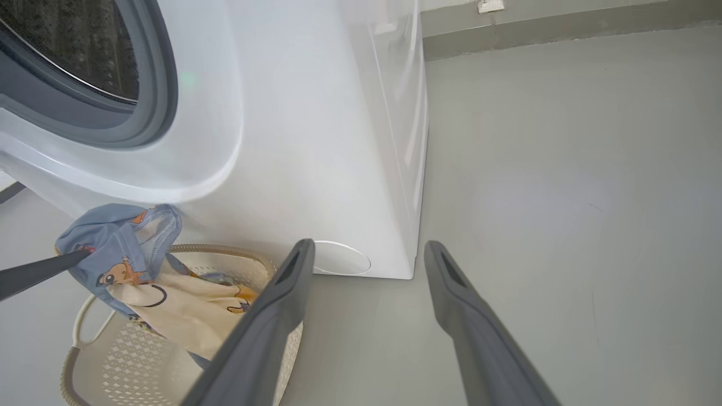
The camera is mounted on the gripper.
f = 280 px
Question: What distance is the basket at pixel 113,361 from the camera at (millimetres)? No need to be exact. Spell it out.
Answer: Three hundred eighty-five millimetres

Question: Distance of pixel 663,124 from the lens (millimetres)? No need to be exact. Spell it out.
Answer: Four hundred seventy-six millimetres

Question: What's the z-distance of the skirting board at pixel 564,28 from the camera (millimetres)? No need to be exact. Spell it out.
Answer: Six hundred eighty-four millimetres

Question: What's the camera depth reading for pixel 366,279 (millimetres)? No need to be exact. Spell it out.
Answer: Four hundred fifty-nine millimetres

